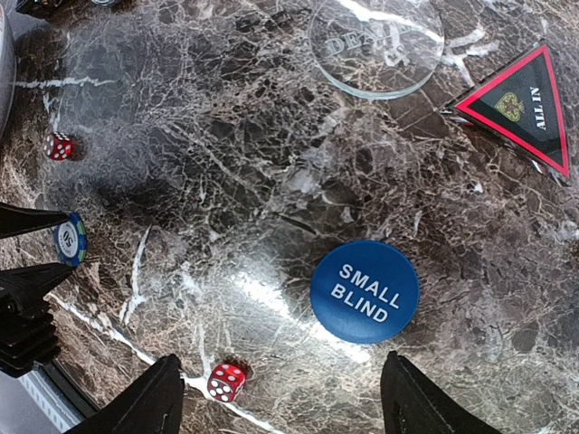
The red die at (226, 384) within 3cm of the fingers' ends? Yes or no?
No
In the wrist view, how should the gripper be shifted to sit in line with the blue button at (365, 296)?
4cm right, 0cm up
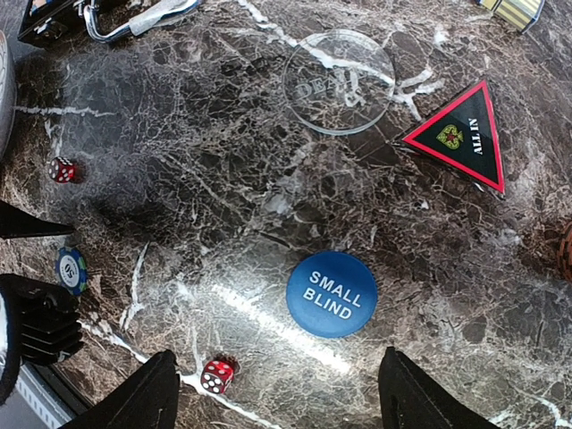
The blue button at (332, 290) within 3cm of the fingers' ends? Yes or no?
No
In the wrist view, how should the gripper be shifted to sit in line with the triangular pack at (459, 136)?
9cm right, 7cm up
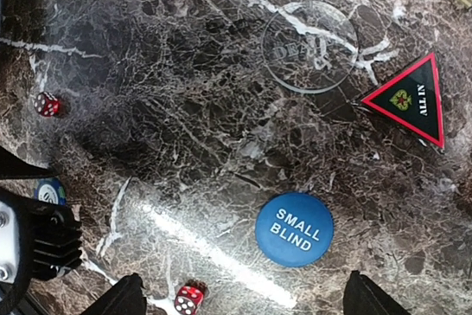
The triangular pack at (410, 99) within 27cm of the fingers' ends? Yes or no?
Yes
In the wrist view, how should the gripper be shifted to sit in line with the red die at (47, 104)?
16cm left, 3cm up
